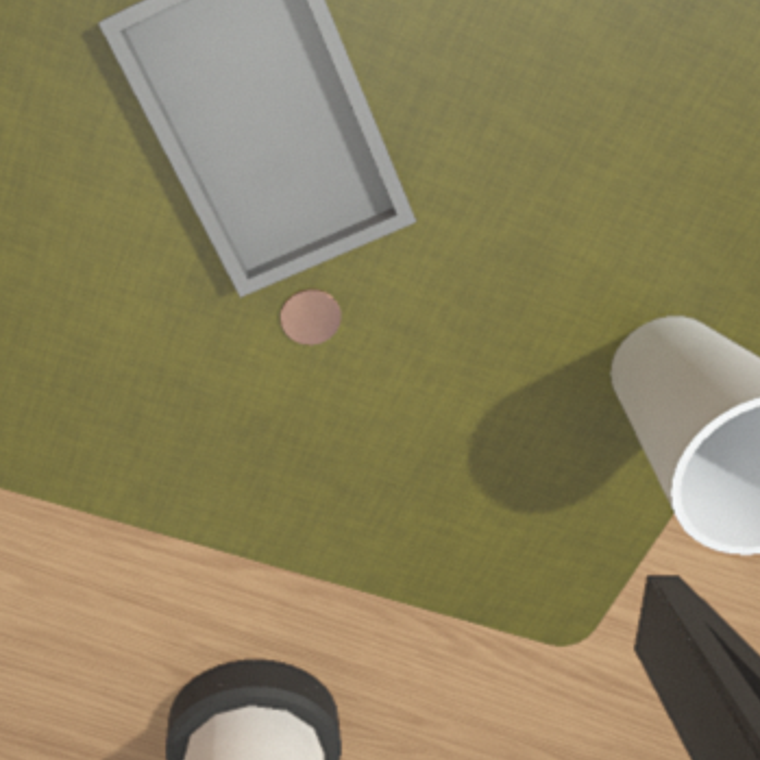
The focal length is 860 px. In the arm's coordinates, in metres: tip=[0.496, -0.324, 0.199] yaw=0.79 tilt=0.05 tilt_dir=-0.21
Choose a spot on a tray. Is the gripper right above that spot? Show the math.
Tray: at (260, 114)
Going straight down, the gripper lands at: (258, 145)
Error right in the picture ≈ 0.001 m
Error up in the picture ≈ 0.011 m
Picture right, in the arm's axes = (cos(yaw), sin(yaw)) = (cos(0.79), sin(0.79)) = (0.704, 0.710)
Picture up, in the arm's axes = (-sin(yaw), cos(yaw)) = (-0.710, 0.704)
Move = error right × picture right + error up × picture up = 0.001 × (0.704, 0.710) + 0.011 × (-0.710, 0.704) = (-0.007, 0.008) m
Target = tip + move = (0.496, -0.324) + (-0.007, 0.008) = (0.489, -0.316) m
Distance to move = √((-0.007)² + 0.008²) = 0.011 m
Lined up (within 0.02 m)? 0.011 < 0.02, so yes
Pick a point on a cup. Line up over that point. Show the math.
Cup: at (748, 458)
Going straight down, the gripper lands at: (258, 145)
Error right in the picture ≈ 0.195 m
Error up in the picture ≈ -0.121 m
Picture right, in the arm's axes = (cos(yaw), sin(yaw)) = (cos(0.79), sin(0.79)) = (0.704, 0.710)
Picture up, in the arm's axes = (-sin(yaw), cos(yaw)) = (-0.710, 0.704)
Move = error right × picture right + error up × picture up = 0.195 × (0.704, 0.710) + (-0.121) × (-0.710, 0.704) = (0.223, 0.053) m
Target = tip + move = (0.496, -0.324) + (0.223, 0.053) = (0.719, -0.271) m
Distance to move = √(0.223² + 0.053²) = 0.229 m
Lined up before the move (within 0.02 m)? 0.229 ≥ 0.02, so no
